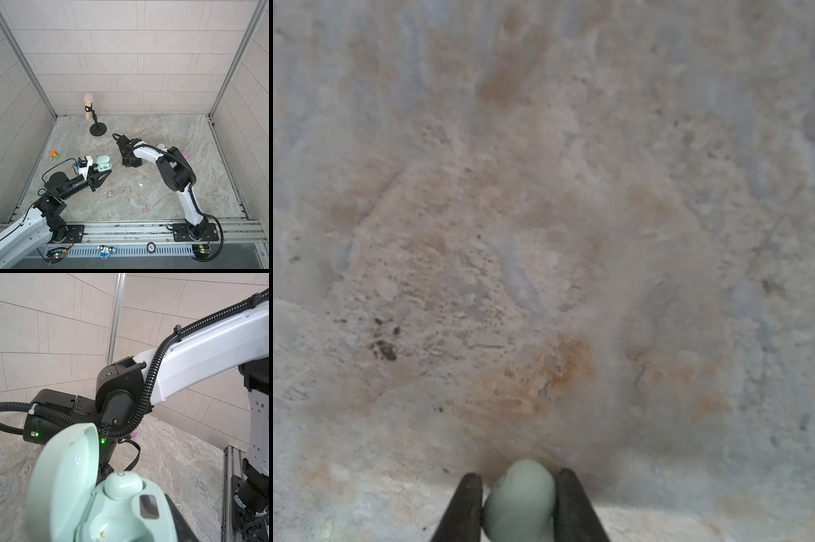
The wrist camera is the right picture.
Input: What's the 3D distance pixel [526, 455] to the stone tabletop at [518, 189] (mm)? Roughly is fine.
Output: about 63 mm
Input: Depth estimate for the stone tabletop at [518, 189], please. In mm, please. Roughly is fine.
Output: about 78 mm
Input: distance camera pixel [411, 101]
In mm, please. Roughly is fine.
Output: about 74 mm
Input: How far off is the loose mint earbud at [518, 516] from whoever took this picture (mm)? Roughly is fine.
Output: about 83 mm
